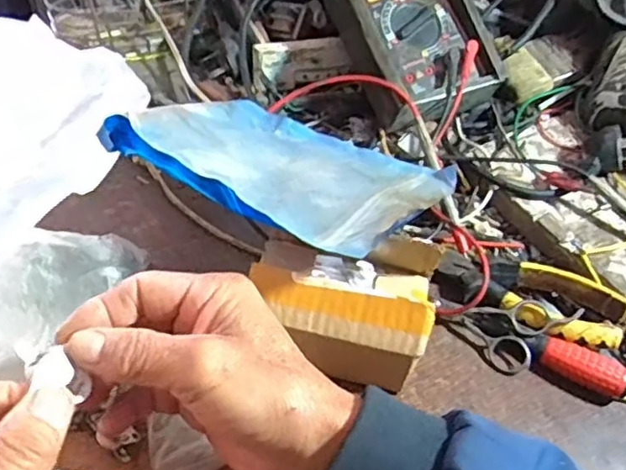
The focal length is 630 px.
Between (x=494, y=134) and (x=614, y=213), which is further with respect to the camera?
(x=494, y=134)

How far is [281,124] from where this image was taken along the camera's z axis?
1.665 ft

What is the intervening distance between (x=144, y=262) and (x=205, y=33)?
33.1 cm

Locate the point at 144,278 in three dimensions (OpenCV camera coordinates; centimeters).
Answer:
(-8.1, 2.2, 31.0)

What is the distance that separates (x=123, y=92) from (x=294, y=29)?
0.228m

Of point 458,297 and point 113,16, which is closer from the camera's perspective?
point 458,297

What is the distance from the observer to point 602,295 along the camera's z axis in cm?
43.1

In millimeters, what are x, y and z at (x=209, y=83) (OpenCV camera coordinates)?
(-93, -136, 605)

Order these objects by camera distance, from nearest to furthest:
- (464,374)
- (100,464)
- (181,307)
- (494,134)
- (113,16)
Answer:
(181,307) < (100,464) < (464,374) < (494,134) < (113,16)

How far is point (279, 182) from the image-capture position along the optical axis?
0.425 meters

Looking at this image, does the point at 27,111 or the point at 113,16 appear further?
the point at 113,16

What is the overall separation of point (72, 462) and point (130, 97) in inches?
9.37

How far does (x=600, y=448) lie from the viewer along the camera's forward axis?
37.8 centimetres

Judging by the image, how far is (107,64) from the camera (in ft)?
1.467

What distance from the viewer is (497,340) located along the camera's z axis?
419 mm

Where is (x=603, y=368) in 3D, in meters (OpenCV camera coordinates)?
(0.191, 0.088, 0.395)

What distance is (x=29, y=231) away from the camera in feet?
1.367

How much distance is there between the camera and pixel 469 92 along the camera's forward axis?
0.555 meters

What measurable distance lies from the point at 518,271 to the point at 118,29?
444mm

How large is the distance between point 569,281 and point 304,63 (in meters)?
0.317

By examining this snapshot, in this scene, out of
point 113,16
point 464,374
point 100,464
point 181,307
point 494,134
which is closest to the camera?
point 181,307

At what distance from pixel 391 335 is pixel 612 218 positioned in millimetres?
241

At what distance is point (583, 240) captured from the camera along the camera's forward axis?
0.471 m
